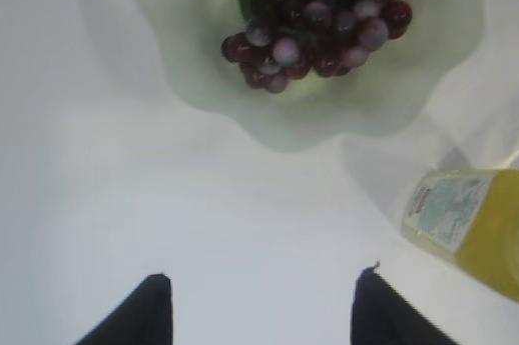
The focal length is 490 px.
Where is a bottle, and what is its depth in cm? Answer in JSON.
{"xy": [500, 224], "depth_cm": 21.9}
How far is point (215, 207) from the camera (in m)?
0.371
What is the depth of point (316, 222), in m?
0.365
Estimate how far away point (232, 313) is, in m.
0.370
